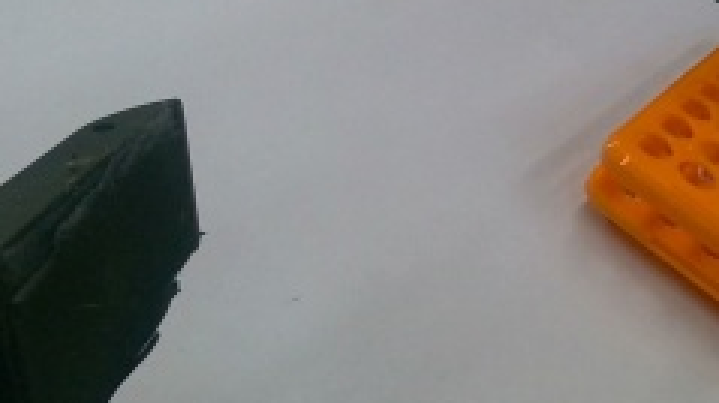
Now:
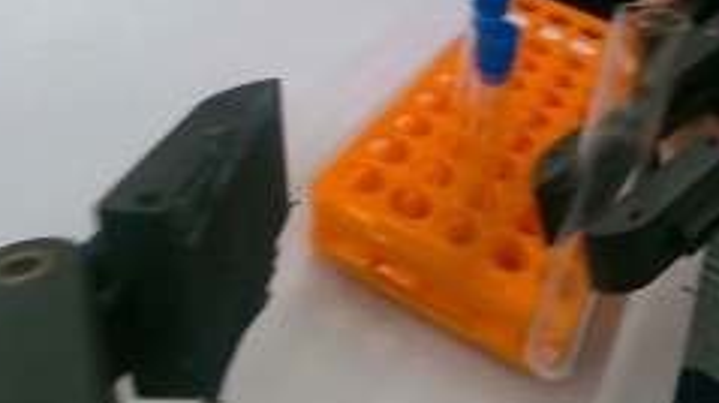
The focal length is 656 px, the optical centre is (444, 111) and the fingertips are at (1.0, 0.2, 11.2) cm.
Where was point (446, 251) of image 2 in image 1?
out of view
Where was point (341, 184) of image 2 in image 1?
[632, 145]
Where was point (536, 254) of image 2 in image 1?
out of view
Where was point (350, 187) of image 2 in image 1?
[640, 150]
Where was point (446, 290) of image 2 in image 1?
out of view
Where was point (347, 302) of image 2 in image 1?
[614, 255]
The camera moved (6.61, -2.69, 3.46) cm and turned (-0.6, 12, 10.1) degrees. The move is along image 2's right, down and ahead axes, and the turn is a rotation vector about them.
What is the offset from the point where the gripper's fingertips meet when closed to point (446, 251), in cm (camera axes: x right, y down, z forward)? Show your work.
Match in image 1: out of view, so can't triangulate
Depth: about 25.0 cm
Right of the camera = (x - centre x) * depth / focal length = (446 - 444) * 25.0 / 656 = 0.1 cm
Down from the camera = (y - centre y) * depth / focal length = (251 - 111) * 25.0 / 656 = 5.3 cm
From the fingertips = (right, down, depth) - fingertips = (0.1, 5.3, 25.0) - (1.0, 0.2, 11.2) = (-0.9, 5.1, 13.8) cm
Would the fingertips close on that exact spot? no
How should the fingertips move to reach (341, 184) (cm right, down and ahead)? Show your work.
Match in image 1: (632, 145)
Lens distortion: small
With the camera's turn undone = (632, 145) rotated by (0.6, -12, -10.1) degrees = (493, 117)
Shift in x = 493 - 341 = 152 px
Pixels from centre = 493 - 444 = 49 px
Depth = (focal length * move right - pixels from centre * move ahead) / shift = (656 * 6.61 - 49 * 3.46) / 152 = (4336.16 - 169.54) / 152 = 4166.62 / 152 = 27.4 cm
Right of the camera = (x - centre x) * depth / focal length = (341 - 444) * 27.4 / 656 = -4.3 cm
Down from the camera = (y - centre y) * depth / focal length = (184 - 111) * 27.4 / 656 = 3.0 cm
From the fingertips = (right, down, depth) - fingertips = (-4.3, 3.0, 27.4) - (1.0, 0.2, 11.2) = (-5.3, 2.8, 16.2) cm
Would the fingertips close on that exact spot? no
